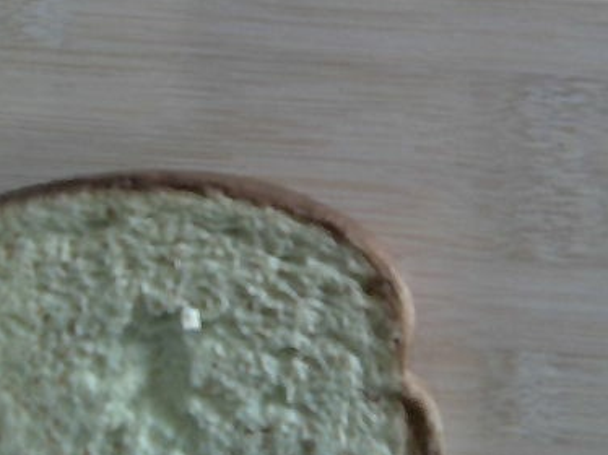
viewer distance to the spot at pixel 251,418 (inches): 6.0
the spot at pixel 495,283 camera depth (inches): 6.1
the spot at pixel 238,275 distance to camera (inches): 5.8
